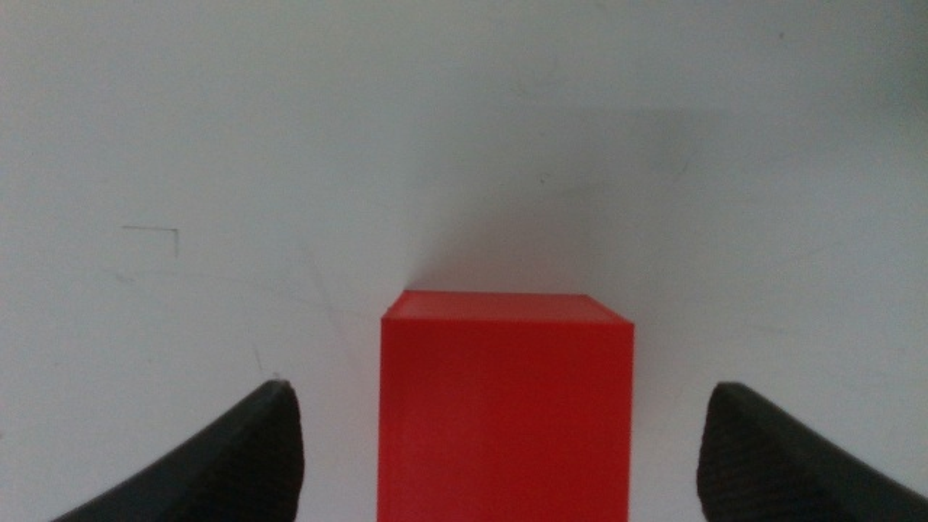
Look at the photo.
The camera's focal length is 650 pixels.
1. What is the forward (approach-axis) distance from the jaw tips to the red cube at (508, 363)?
0.015 metres
